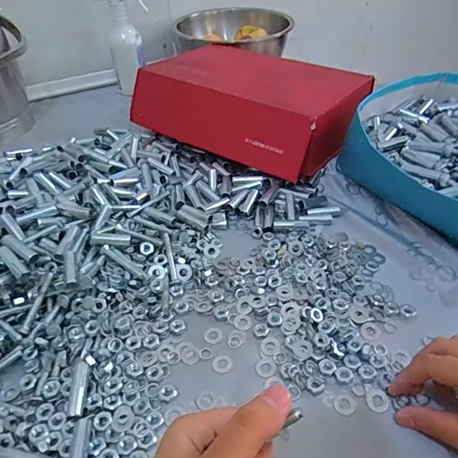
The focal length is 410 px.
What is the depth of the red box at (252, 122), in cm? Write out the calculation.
Opposite edges: (134, 88), (347, 132)
True span ≈ 32.0 cm
Span in the image = √((347 - 134)² + (132 - 88)²) = 217 px
Depth = focal length × true span / span in the image = 410 × 32.0 / 217 = 60.5 cm
